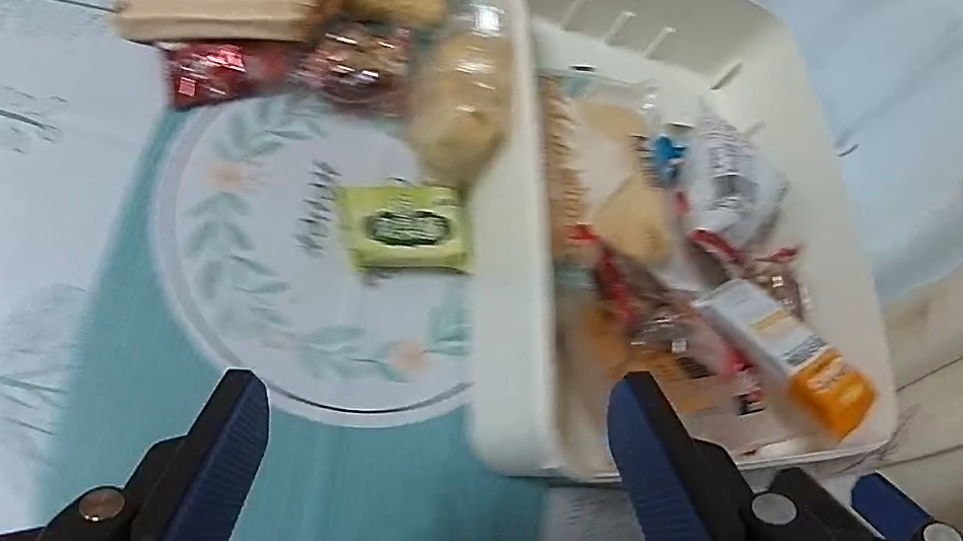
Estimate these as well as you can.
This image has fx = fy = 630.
[INFO] the green packet end-to-end length (m): 0.063
